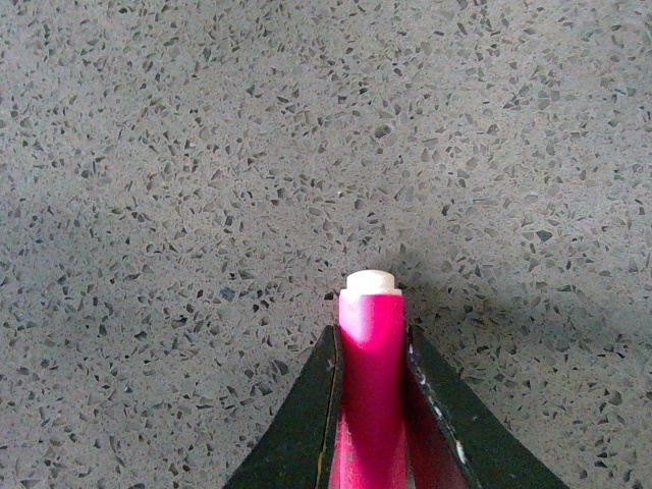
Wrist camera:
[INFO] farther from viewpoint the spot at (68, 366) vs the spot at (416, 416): spot at (68, 366)
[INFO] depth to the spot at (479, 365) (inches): 4.0
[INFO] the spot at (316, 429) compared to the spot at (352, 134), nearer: spot at (316, 429)
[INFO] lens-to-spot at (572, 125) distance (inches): 4.3
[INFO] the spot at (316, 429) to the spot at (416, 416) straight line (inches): 0.8
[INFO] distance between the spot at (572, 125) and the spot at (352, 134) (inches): 2.4
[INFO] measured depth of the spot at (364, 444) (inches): 3.5
